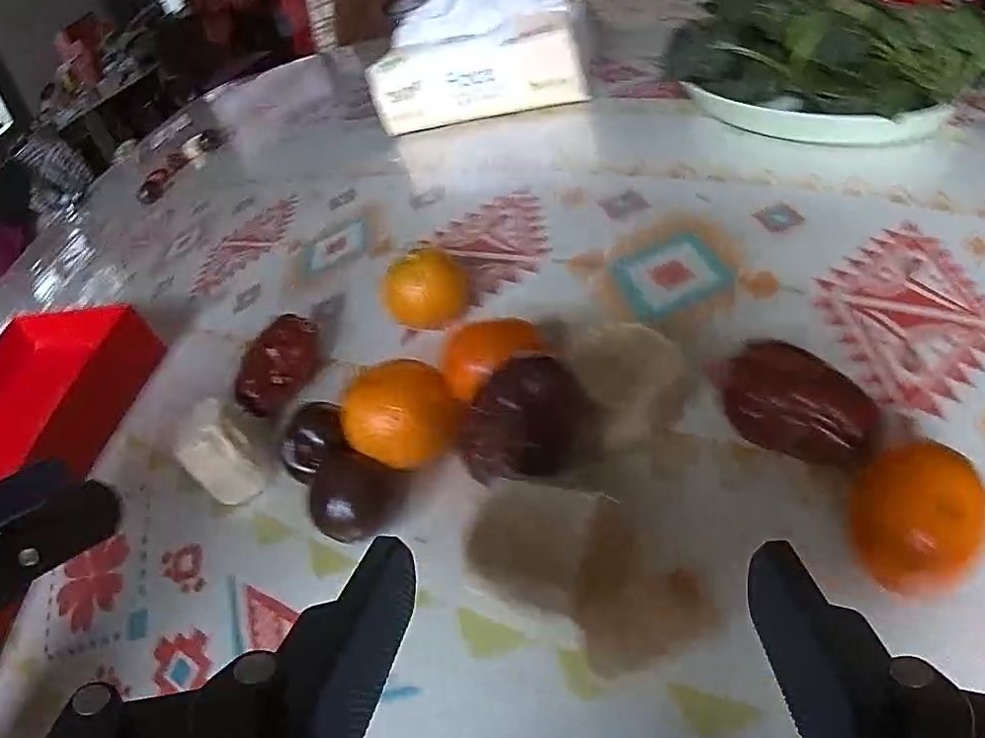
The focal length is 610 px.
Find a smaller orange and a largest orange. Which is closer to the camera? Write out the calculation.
Smaller orange: pixel (398, 408), depth: about 17.3 cm
Largest orange: pixel (920, 502), depth: about 11.8 cm
Comparison: 11.8 < 17.3
Answer: largest orange
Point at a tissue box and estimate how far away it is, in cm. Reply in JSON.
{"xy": [464, 78], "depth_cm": 34.6}
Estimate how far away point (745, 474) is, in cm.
16.8
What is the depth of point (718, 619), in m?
0.142
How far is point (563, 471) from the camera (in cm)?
18.2
